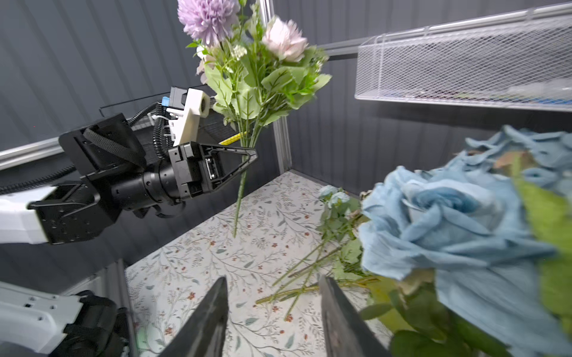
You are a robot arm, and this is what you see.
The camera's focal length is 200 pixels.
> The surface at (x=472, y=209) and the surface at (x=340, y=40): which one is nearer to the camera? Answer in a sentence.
It looks like the surface at (x=472, y=209) is nearer.
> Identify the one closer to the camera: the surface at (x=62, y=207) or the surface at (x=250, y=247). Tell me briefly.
The surface at (x=62, y=207).
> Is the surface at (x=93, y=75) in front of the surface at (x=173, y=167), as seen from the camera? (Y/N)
N
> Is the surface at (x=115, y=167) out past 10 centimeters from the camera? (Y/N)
Y
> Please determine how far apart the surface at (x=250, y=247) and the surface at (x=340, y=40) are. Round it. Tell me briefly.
Best guess: 64 centimeters.
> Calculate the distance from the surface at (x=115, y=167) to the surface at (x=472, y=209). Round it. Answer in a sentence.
My estimate is 35 centimeters.
